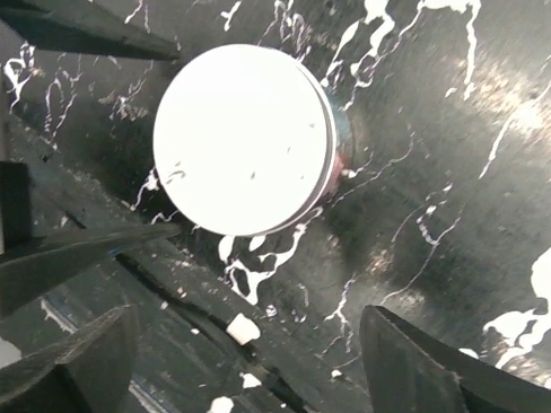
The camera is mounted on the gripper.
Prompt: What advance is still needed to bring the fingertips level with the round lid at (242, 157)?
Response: 3.4 in

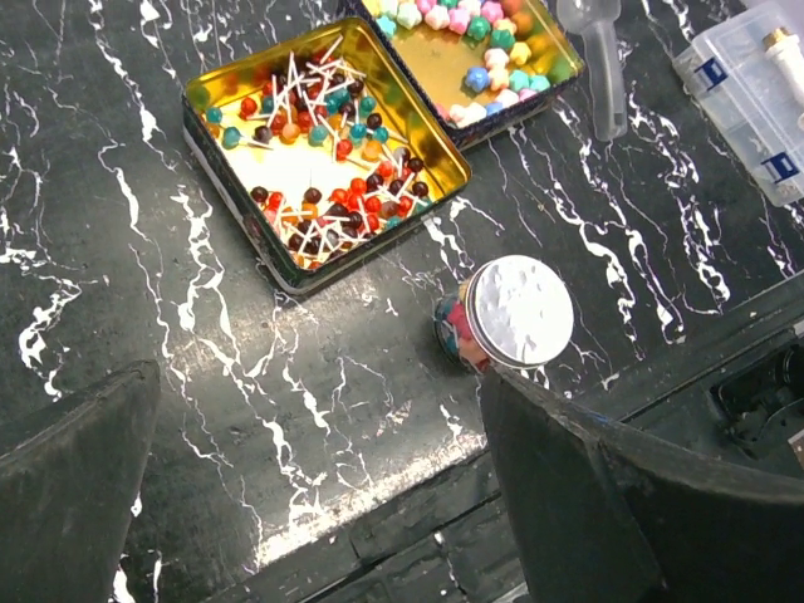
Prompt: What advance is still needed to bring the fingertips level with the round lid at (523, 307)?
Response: 6.7 in

